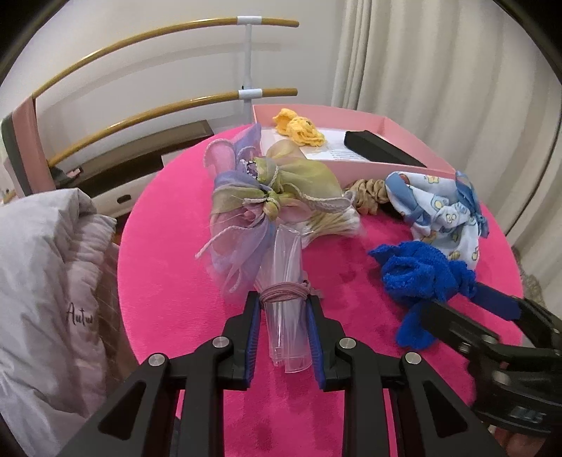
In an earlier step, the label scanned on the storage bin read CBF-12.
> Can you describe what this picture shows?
A black robotic gripper reaches over a bright pink round table holding scrunchies, sheer ribbon-like fabric and an open box, with a curtain and a wooden rail behind.
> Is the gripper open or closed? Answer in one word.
Open
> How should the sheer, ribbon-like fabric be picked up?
Gently, without snagging or pulling it.
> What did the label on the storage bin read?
The storage bin's label read CBF-12.
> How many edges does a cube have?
Twelve edges
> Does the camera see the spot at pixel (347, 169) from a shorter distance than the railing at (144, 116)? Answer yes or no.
yes
